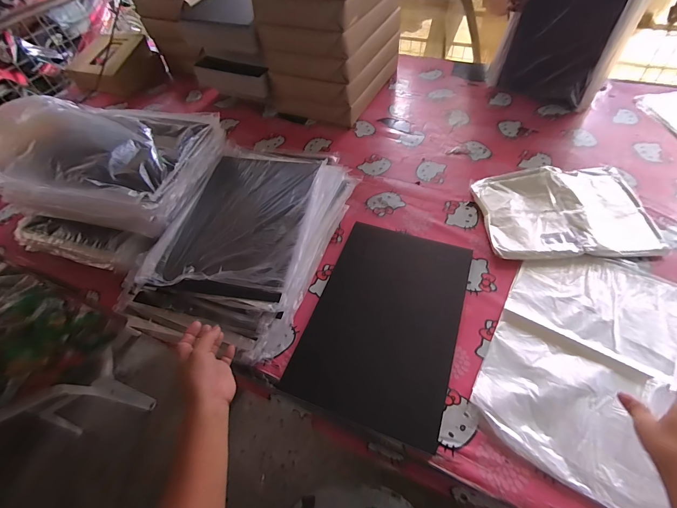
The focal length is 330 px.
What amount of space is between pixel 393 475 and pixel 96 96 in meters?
1.628

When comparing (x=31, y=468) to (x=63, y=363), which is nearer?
(x=63, y=363)

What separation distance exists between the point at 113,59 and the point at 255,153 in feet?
2.453

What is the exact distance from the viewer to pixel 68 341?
3.330 feet

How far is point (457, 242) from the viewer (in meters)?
0.690

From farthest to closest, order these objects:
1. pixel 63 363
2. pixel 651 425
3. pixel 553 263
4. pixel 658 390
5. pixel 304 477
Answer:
pixel 304 477
pixel 63 363
pixel 553 263
pixel 658 390
pixel 651 425

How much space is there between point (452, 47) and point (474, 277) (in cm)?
166.5

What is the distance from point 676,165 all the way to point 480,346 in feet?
2.317

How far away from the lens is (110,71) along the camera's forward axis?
43.08 inches

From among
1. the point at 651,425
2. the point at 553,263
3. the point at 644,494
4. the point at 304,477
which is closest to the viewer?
the point at 651,425

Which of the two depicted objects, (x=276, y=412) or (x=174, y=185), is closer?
(x=174, y=185)

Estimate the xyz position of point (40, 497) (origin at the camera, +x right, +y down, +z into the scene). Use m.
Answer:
(-1.155, 0.944, 1.268)

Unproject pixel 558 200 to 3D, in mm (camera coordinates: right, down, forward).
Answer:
(470, -114, 698)

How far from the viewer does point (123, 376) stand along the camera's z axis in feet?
5.044

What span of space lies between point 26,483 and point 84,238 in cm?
126.2

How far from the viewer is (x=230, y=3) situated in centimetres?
107.4

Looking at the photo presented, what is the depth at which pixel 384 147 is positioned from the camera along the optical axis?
0.909m

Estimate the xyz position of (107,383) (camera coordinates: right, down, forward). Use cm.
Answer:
(-84.5, 47.3, 119.6)

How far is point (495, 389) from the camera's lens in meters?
0.500

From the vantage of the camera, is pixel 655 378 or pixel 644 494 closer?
pixel 644 494

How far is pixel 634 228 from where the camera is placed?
0.658 metres

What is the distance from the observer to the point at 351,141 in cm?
93.5

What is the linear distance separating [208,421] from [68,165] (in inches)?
23.14
